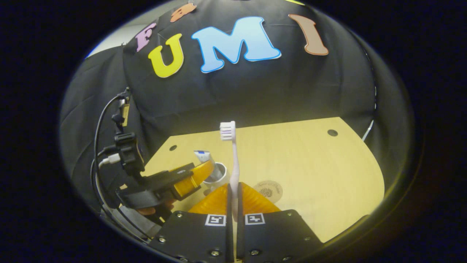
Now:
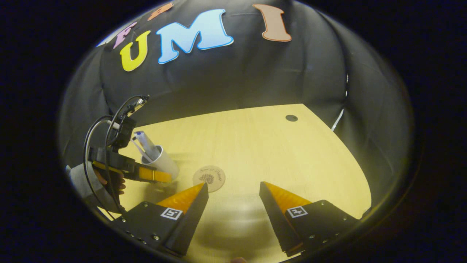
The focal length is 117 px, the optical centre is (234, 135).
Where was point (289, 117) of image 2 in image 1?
[330, 132]
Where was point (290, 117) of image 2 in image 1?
[331, 131]
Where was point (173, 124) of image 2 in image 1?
[217, 135]
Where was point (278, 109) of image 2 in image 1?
[320, 123]
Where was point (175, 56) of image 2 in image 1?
[221, 65]
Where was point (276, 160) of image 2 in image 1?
[324, 173]
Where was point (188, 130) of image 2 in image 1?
[236, 143]
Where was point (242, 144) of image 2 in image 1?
[294, 159]
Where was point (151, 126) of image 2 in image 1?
[192, 136]
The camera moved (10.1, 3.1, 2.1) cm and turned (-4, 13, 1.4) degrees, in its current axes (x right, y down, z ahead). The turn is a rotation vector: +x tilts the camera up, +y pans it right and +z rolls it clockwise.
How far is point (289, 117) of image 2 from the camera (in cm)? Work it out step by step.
Match in image 1: (330, 132)
Lens distortion: too large to triangulate
Depth by eye ≈ 48.2 cm
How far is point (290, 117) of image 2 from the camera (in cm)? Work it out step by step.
Match in image 1: (331, 131)
Lens distortion: too large to triangulate
Depth by eye ≈ 48.3 cm
